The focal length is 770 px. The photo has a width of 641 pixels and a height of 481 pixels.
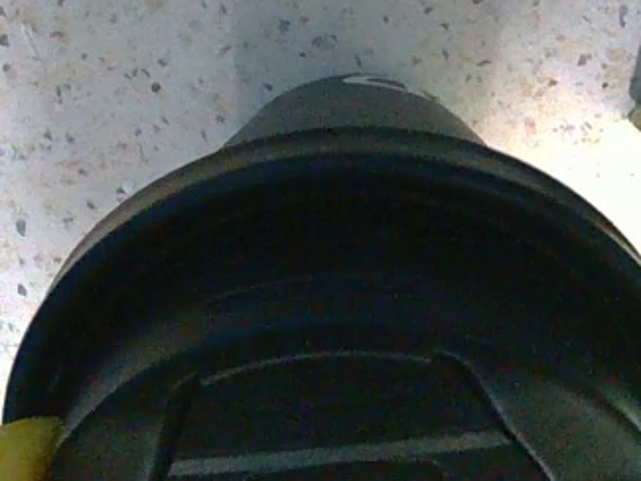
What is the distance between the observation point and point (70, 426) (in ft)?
0.259

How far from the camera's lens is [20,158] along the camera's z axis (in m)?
0.198

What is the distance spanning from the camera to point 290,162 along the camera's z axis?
0.265 ft

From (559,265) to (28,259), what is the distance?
0.163m

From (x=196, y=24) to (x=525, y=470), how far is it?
0.139 m

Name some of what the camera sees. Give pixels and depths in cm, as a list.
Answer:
- takeout coffee [356,405]: 7.4 cm

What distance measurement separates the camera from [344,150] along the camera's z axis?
0.267ft

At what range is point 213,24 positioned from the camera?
18.2cm

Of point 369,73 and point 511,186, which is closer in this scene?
point 511,186

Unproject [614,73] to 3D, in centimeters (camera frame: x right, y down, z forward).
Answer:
(7.2, -4.1, 18.2)

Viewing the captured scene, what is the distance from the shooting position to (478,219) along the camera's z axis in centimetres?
8.4

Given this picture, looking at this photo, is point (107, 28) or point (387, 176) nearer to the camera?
point (387, 176)

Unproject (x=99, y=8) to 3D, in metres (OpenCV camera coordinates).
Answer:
(-0.053, -0.056, 0.182)

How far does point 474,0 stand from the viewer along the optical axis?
17.7 centimetres

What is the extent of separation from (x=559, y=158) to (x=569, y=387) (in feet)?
0.425

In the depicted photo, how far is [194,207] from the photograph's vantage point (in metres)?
0.082

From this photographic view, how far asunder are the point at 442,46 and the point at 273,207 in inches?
4.43

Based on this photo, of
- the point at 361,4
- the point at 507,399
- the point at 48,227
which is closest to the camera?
the point at 507,399
